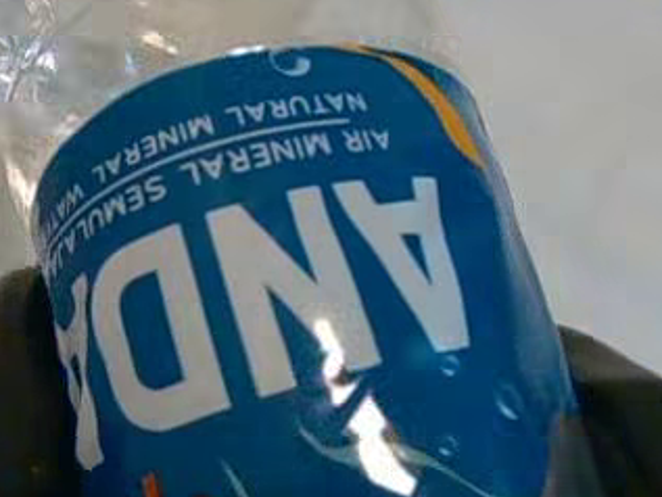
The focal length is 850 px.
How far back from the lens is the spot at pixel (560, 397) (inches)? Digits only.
3.0
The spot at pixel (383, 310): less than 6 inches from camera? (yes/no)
yes
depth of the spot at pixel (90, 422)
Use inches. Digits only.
2.7
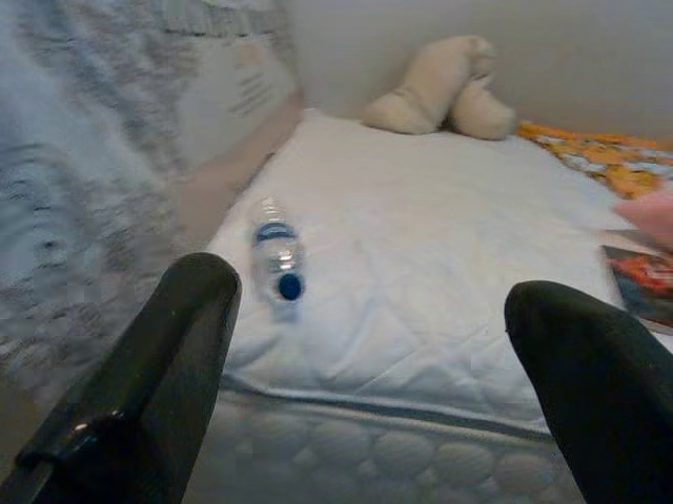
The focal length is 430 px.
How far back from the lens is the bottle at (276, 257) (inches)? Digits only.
18.9
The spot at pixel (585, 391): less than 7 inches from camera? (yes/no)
yes
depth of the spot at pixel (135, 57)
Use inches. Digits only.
19.8
